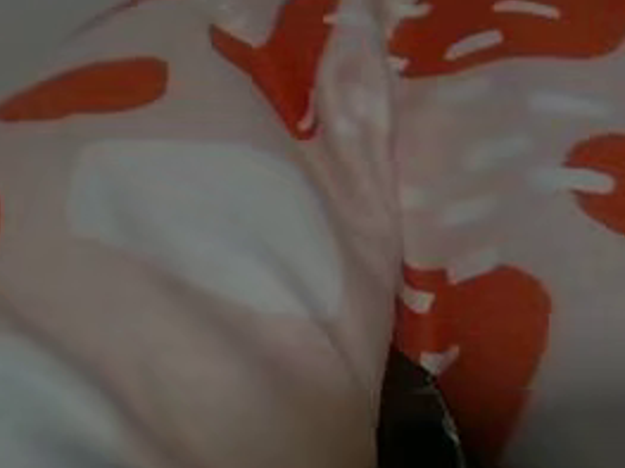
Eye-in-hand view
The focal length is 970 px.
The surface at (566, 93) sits 4 inches from the camera.
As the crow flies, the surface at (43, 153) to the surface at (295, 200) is 1 inch.
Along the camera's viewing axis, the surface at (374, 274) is 4 inches out.
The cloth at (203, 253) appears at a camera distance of 3 inches.
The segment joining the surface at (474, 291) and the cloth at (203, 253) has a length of 1 inch.
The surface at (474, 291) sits 4 inches from the camera.
